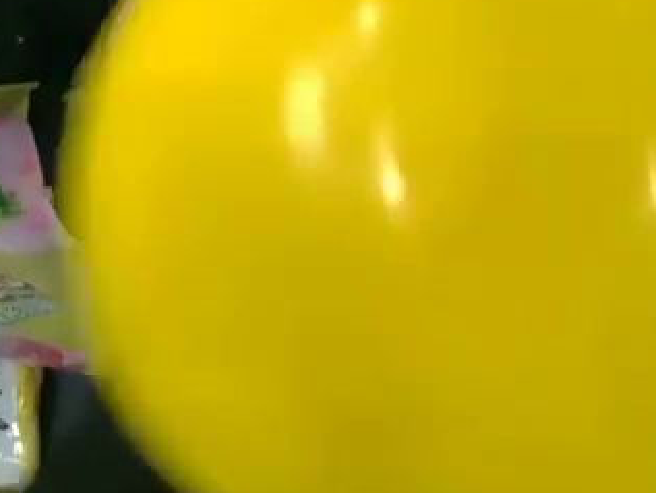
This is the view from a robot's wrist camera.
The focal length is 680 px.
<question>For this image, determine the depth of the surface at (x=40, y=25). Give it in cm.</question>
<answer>45.8 cm</answer>
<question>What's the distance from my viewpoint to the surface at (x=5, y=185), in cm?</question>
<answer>24.7 cm</answer>
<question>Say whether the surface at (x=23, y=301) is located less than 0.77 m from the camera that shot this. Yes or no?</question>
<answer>yes</answer>
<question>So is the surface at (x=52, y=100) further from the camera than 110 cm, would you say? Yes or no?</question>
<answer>no</answer>
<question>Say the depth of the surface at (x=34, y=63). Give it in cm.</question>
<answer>49.1 cm</answer>
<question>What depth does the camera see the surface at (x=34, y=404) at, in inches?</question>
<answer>17.2 in</answer>
